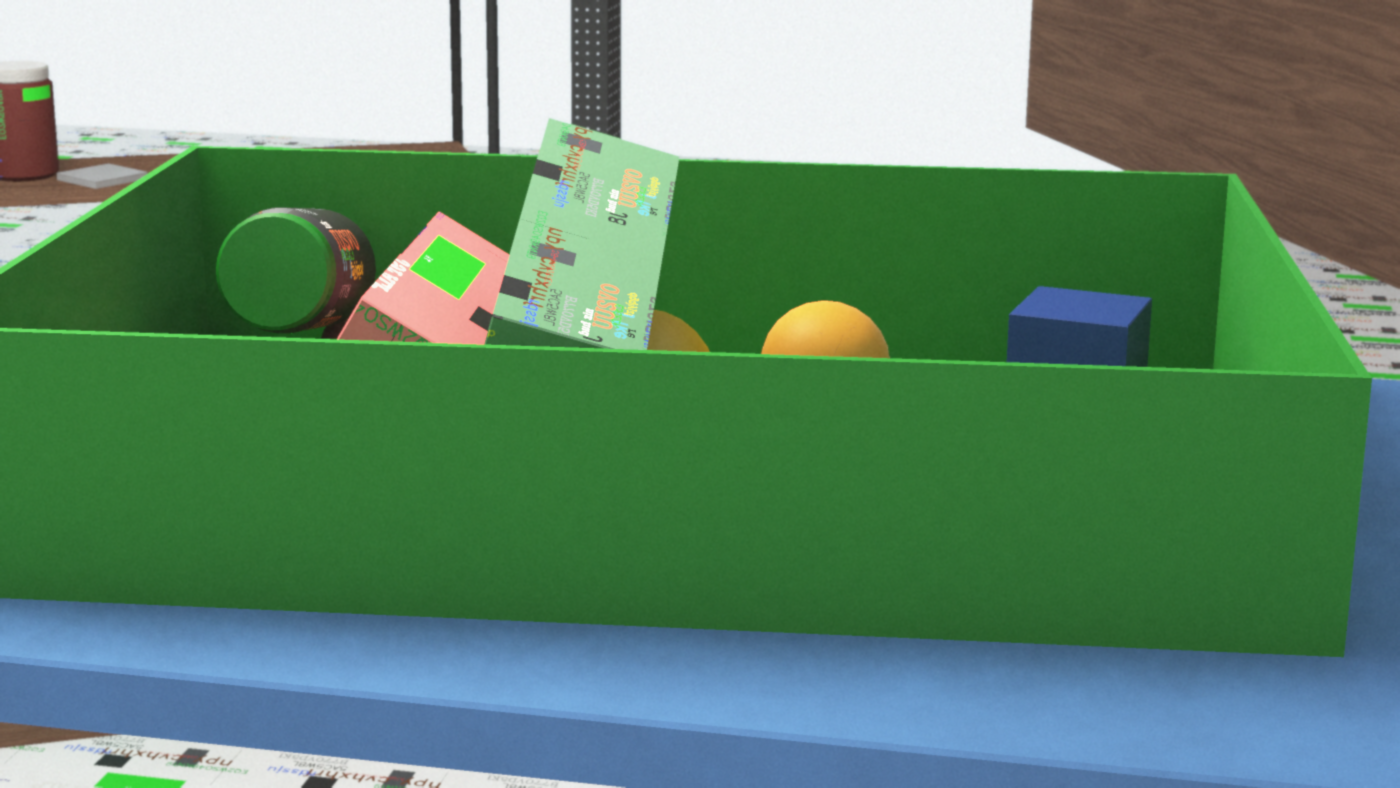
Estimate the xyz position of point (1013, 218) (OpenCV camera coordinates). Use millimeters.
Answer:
(178, -100, 1300)

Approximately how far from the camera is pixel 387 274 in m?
1.14

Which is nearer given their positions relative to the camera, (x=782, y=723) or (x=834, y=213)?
(x=782, y=723)

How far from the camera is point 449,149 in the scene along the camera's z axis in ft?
8.86

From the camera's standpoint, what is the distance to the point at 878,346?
1.19m

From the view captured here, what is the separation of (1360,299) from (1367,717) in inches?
150.75

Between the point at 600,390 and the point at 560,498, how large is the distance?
50 mm

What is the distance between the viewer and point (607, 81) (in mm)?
3836

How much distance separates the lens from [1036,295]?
4.060 feet

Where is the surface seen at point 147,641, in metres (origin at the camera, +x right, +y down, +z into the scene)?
(-0.228, 0.102, 0.944)

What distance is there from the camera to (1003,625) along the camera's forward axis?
0.95m

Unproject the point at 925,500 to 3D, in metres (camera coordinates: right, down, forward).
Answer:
(0.092, 0.044, 0.937)

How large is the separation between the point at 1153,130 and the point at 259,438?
4.86 metres

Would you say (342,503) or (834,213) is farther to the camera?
(834,213)

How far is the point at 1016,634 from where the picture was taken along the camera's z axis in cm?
95.1

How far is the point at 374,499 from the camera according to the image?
958mm

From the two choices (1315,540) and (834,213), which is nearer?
(1315,540)

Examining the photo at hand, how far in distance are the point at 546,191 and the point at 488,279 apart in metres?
0.14

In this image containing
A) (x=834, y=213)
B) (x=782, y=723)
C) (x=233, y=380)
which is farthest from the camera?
(x=834, y=213)

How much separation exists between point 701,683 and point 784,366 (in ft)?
0.43

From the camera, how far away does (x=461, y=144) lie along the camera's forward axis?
2.73m

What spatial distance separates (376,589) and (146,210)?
1.203 ft

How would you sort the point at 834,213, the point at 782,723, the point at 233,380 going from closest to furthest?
the point at 782,723
the point at 233,380
the point at 834,213
